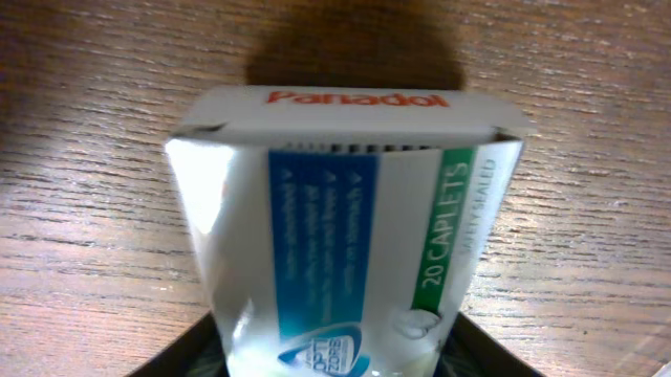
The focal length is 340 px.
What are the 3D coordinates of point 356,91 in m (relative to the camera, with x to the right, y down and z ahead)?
(0.004, -0.019, 0.064)

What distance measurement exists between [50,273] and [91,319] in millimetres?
21

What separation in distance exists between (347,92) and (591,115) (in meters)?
0.053

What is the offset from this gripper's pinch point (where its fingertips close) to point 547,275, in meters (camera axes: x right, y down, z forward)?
(0.061, -0.009, 0.001)

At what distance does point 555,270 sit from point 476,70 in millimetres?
64

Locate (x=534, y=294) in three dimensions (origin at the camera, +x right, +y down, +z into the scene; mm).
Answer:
(59, 31, 100)

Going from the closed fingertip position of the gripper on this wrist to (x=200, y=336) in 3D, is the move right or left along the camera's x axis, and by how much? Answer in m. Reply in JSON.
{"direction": "left", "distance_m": 0.026}

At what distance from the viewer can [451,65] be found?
0.066 metres

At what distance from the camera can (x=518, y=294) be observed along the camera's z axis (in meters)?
0.100

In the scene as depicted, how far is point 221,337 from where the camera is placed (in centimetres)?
6.5

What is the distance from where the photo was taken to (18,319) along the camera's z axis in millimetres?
108

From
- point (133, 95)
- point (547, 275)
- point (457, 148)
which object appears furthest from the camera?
point (547, 275)

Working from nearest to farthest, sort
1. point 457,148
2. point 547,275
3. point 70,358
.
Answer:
point 457,148
point 547,275
point 70,358

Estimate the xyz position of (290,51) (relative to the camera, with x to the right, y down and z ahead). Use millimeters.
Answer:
(-9, -26, 65)

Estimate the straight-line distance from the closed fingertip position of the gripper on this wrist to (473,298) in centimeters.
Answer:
4.2

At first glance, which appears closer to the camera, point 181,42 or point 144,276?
point 181,42

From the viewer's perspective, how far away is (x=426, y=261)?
5.8 centimetres

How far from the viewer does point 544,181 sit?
8.0cm

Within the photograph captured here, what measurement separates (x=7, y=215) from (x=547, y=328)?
0.158 m

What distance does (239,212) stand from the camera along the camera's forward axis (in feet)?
0.169

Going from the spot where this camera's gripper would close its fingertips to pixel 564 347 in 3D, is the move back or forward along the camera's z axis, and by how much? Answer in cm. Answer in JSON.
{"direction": "forward", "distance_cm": 1.9}

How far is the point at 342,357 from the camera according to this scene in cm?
6.7

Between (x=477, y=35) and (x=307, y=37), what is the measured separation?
0.105 ft

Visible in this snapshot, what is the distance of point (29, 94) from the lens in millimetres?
70

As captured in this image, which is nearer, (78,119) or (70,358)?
(78,119)

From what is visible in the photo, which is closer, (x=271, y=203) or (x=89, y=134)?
(x=271, y=203)

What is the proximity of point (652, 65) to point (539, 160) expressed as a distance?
0.026 m
